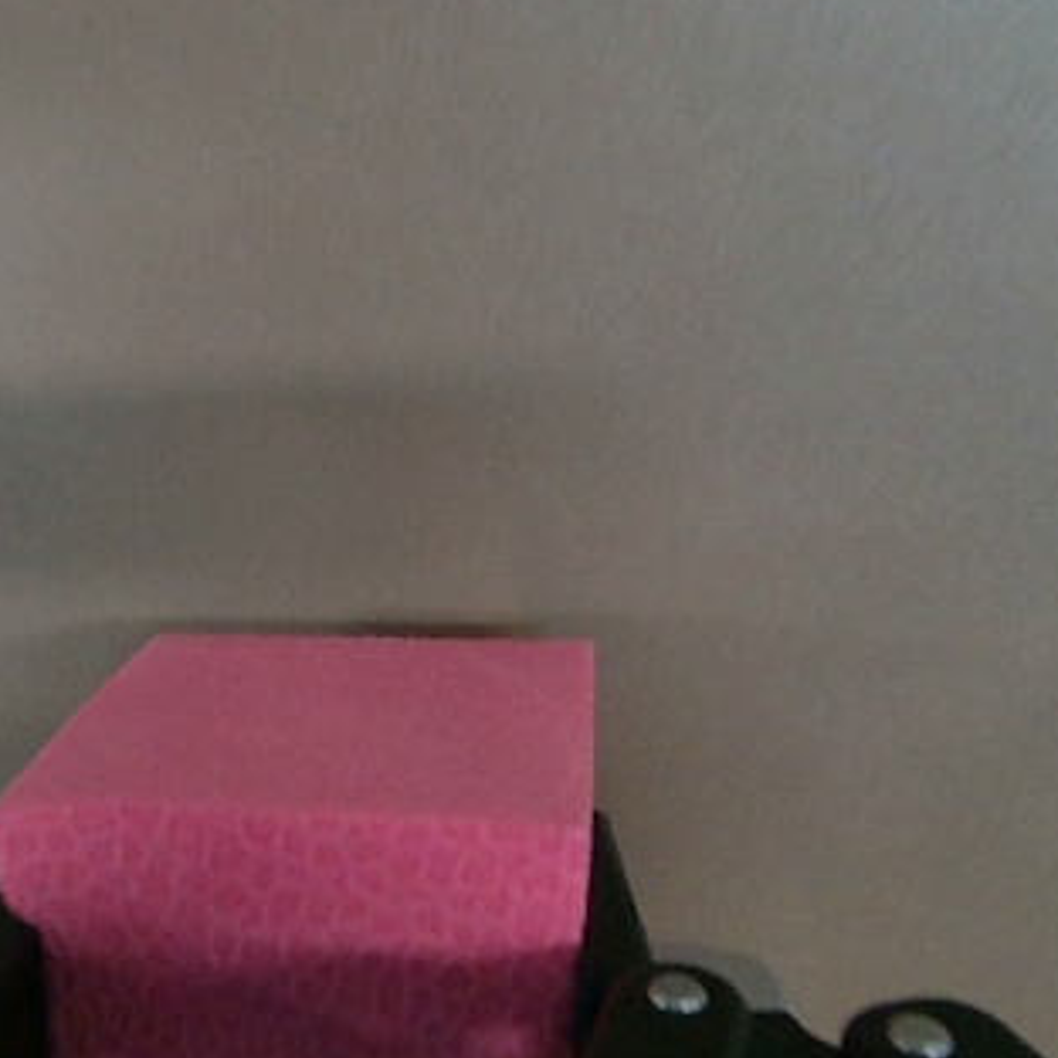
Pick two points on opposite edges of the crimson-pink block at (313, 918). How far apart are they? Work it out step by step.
True size ≈ 5.6 cm
Edges: (25, 918), (581, 918)
Apparent size = 581 - 25 = 556 px
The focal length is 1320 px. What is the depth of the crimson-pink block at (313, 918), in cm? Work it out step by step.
Distance from the camera = focal length * true size / apparent size = 1320 * 5.6 / 556 = 13.3 cm
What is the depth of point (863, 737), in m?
0.20
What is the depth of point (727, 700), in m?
0.20
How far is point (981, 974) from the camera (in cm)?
19.8
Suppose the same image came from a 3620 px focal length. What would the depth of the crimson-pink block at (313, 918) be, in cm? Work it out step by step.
Distance from the camera = focal length * true size / apparent size = 3620 * 5.6 / 556 = 36.5 cm
